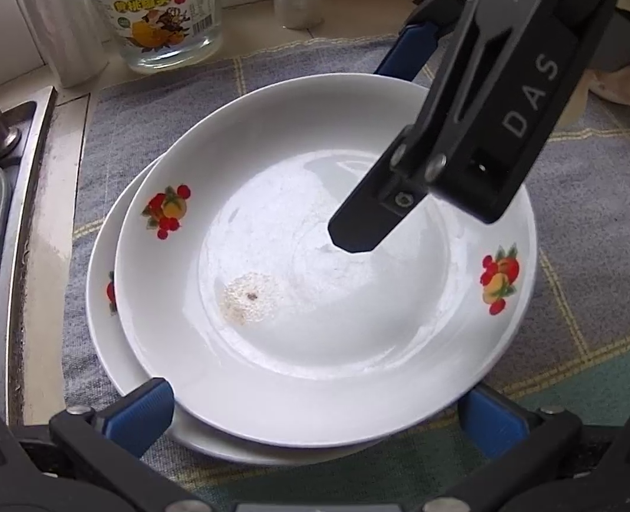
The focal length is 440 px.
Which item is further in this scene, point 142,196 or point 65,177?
point 65,177

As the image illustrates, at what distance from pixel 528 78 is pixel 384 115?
0.389ft

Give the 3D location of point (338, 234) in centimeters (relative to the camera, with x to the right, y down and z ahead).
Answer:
(0.8, -0.7, 14.7)

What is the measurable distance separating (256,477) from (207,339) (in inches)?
2.50

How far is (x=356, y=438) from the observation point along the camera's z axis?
0.118m

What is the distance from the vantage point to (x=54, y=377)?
19.5 centimetres

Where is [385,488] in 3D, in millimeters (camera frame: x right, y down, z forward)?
(29, 96, 163)

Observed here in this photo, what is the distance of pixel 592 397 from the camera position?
0.590ft

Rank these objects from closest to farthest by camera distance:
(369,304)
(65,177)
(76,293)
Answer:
(369,304) < (76,293) < (65,177)

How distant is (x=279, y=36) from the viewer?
360 mm

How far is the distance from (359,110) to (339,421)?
5.41 inches

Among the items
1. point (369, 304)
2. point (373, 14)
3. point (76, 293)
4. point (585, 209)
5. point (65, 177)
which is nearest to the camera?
point (369, 304)

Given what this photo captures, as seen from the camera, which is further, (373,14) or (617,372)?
(373,14)

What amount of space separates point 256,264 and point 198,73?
0.214 meters

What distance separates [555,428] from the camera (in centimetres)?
7.9

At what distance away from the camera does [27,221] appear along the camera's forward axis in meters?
0.252

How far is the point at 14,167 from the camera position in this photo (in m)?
0.290

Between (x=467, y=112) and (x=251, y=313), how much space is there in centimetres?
11.3

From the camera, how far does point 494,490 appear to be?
6.2 cm

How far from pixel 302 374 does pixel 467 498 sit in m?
0.100

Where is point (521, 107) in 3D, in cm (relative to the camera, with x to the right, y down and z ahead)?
(4.3, -3.2, 8.1)

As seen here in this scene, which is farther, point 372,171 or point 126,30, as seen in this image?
point 126,30

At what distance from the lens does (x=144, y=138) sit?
282mm
